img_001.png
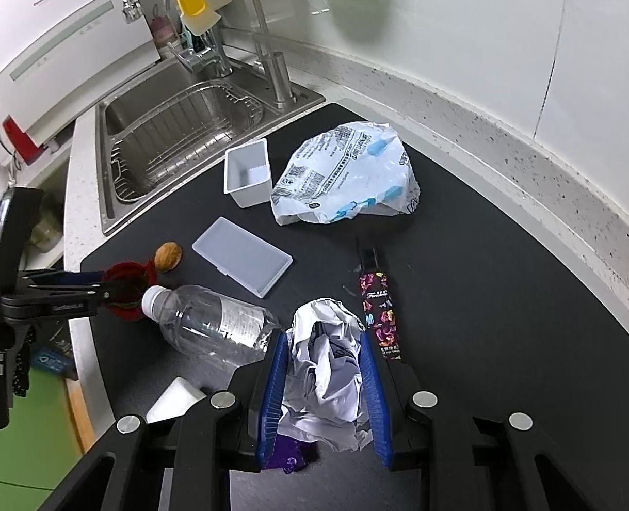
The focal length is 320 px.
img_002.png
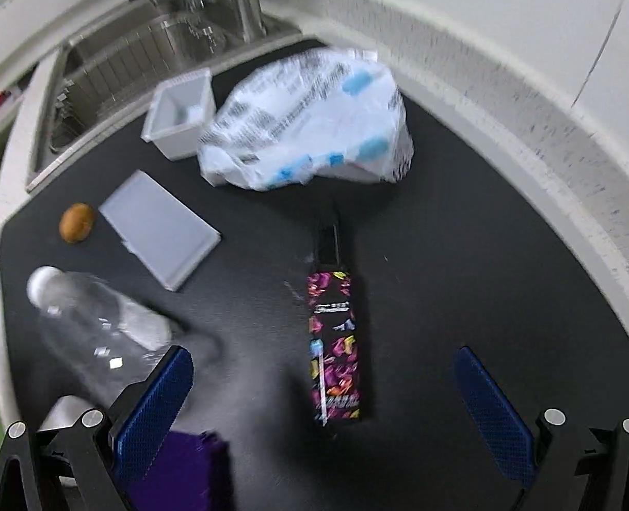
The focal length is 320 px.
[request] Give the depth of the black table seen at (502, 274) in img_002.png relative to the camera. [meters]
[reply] 0.179 m
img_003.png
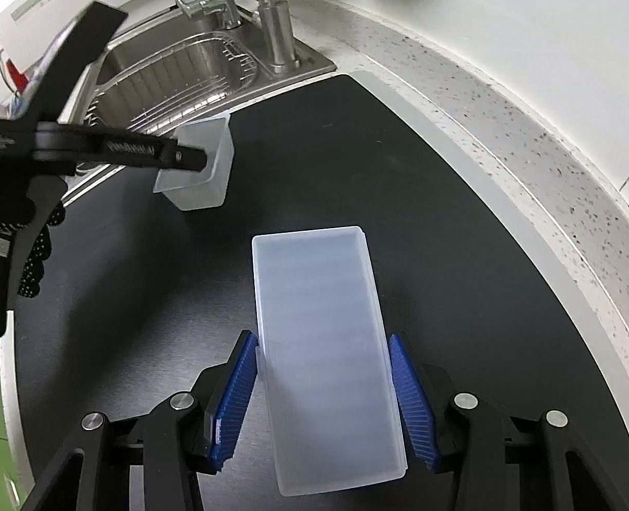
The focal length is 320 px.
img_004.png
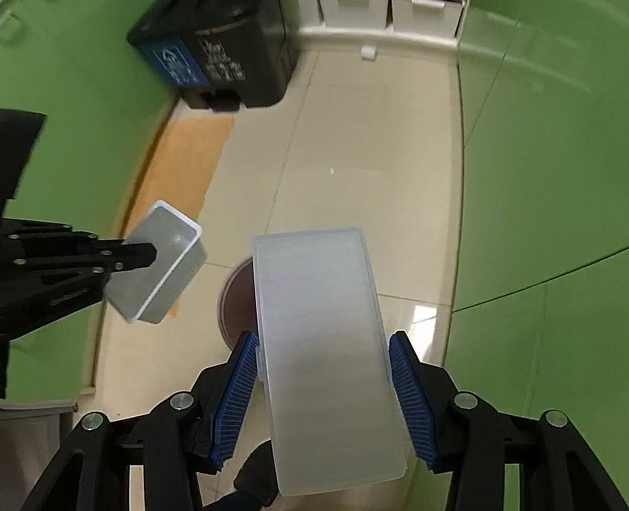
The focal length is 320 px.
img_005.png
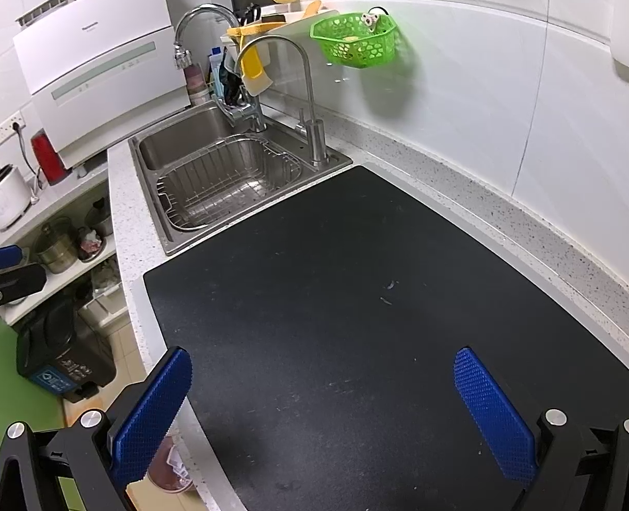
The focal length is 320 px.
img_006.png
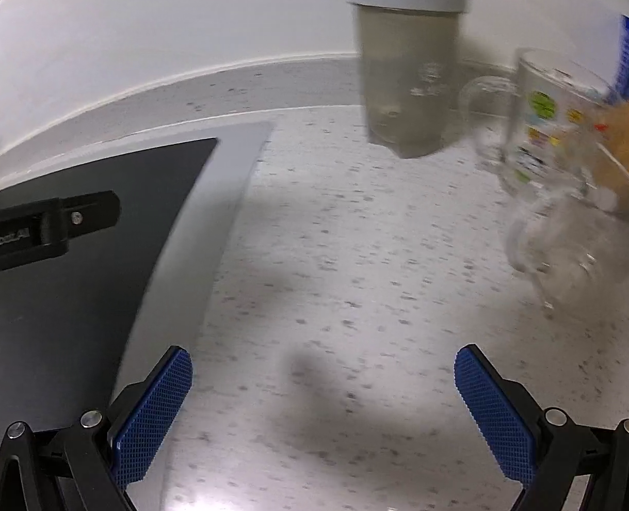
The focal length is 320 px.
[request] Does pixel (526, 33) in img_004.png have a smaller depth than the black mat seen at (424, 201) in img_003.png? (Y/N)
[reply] N
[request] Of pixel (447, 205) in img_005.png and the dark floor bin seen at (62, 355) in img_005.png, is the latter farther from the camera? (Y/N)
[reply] Y
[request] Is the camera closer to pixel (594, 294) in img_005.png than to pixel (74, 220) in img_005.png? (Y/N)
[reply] Y
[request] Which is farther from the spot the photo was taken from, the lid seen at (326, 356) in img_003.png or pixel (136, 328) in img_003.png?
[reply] Pixel (136, 328) in img_003.png
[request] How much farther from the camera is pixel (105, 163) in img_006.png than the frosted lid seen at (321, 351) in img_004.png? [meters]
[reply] 0.232 m
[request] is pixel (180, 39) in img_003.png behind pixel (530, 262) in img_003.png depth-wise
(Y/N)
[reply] Y
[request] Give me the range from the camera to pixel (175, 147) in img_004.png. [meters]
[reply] 0.909 m
